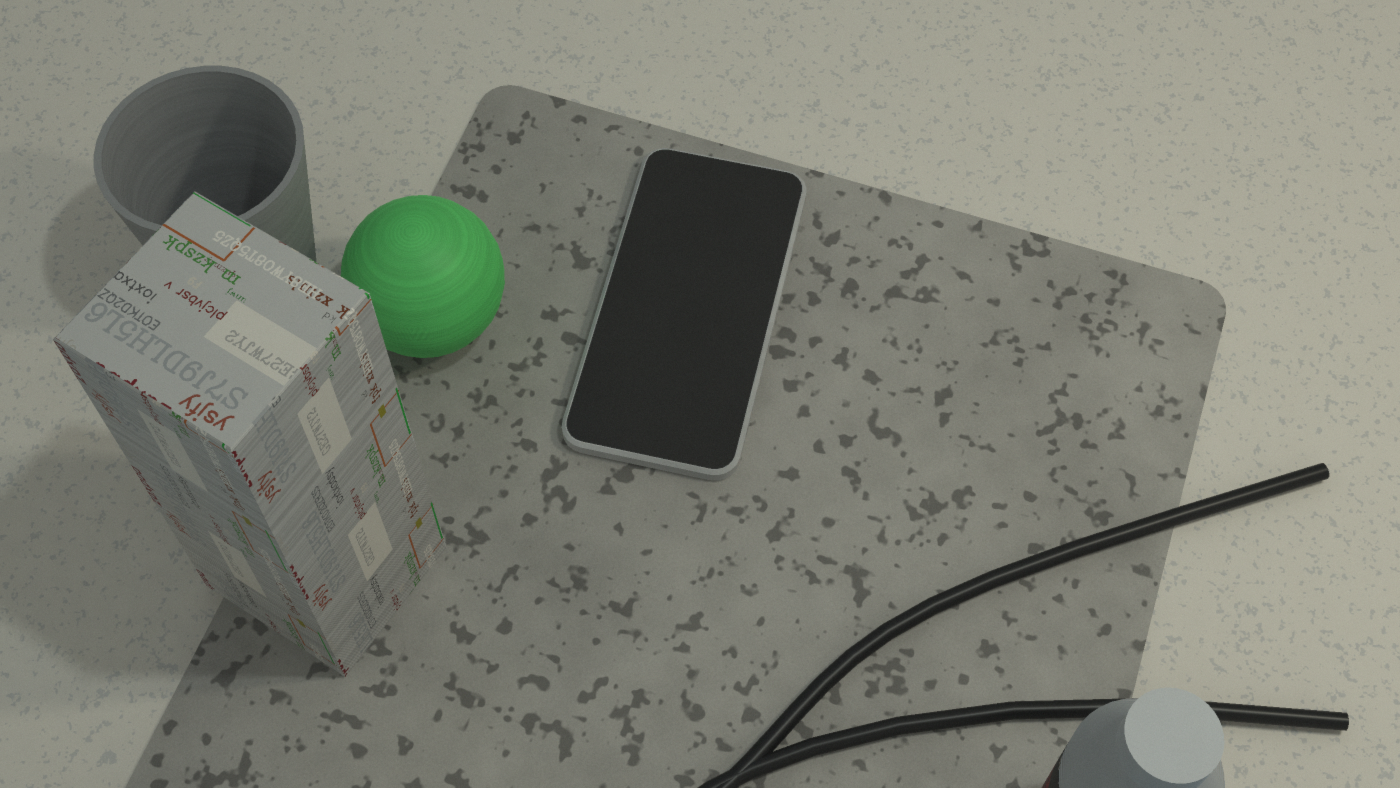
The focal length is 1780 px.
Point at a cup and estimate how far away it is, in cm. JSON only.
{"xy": [208, 153], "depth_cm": 74.2}
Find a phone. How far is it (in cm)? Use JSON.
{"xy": [686, 315], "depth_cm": 75.1}
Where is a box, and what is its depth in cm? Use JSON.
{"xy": [263, 426], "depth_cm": 52.4}
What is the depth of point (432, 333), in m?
0.71
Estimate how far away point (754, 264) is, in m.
0.76
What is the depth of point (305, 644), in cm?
67.7
